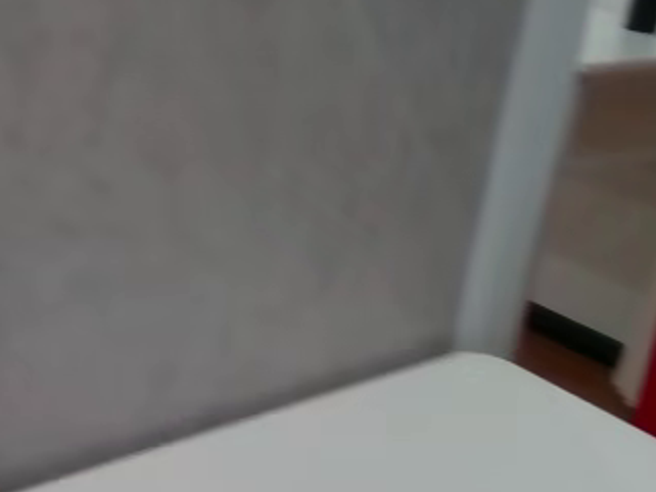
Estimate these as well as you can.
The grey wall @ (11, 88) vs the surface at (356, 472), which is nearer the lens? grey wall @ (11, 88)
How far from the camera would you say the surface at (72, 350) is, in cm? 59.3
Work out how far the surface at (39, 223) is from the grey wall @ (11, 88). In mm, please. 67
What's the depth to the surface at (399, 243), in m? 0.756
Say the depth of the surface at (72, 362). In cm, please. 59.6
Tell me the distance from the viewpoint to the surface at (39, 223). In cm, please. 55.0
